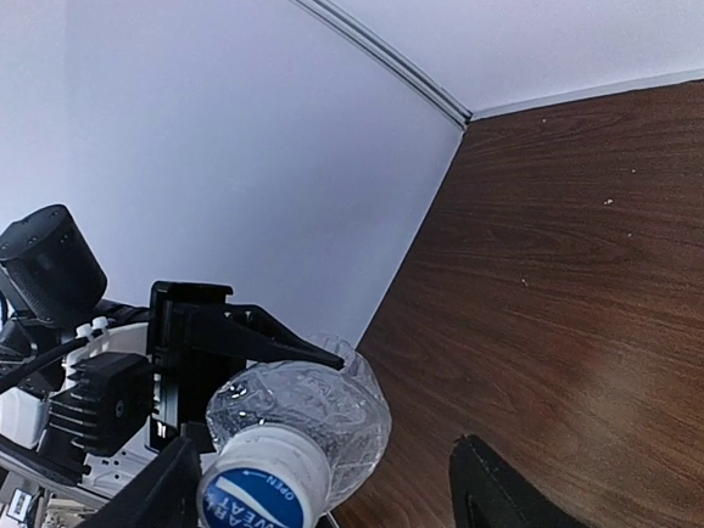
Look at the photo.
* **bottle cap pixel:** (x=263, y=490)
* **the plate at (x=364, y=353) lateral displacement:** Plate not visible
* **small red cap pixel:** Can't see any small red cap
